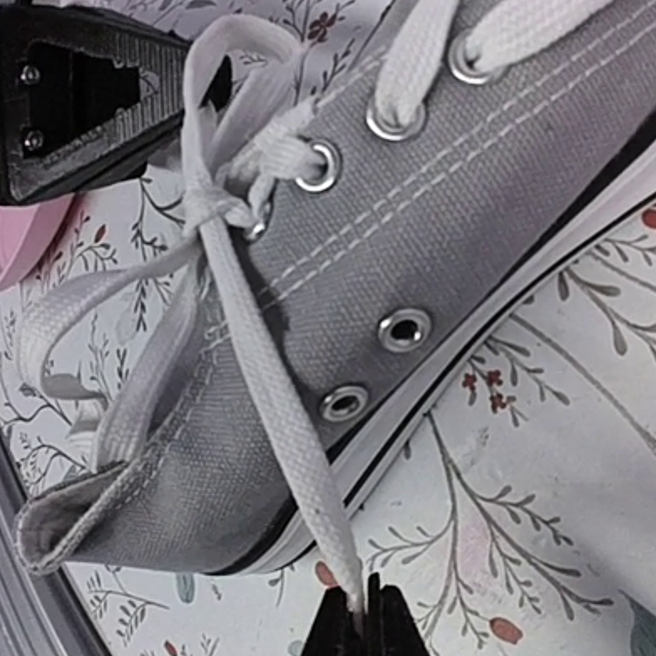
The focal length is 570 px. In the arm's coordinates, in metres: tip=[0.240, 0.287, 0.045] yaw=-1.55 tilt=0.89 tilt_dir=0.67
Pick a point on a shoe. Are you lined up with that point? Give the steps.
Shoe: pixel (558, 67)
Going straight down, the gripper lands at: (463, 568)
Error right in the picture ≈ 0.047 m
Error up in the picture ≈ 0.082 m
Picture right, in the arm's axes = (cos(yaw), sin(yaw)) = (cos(-1.55), sin(-1.55)) = (0.021, -1.000)
Picture up, in the arm's axes = (-sin(yaw), cos(yaw)) = (1.000, 0.021)
Move = error right × picture right + error up × picture up = 0.047 × (0.021, -1.000) + 0.082 × (1.000, 0.021) = (0.083, -0.045) m
New position = tip + move = (0.240, 0.287) + (0.083, -0.045) = (0.323, 0.242) m
Distance to move = √(0.083² + (-0.045)²) = 0.094 m
Lined up (within 0.02 m)? 0.094 ≥ 0.02, so no
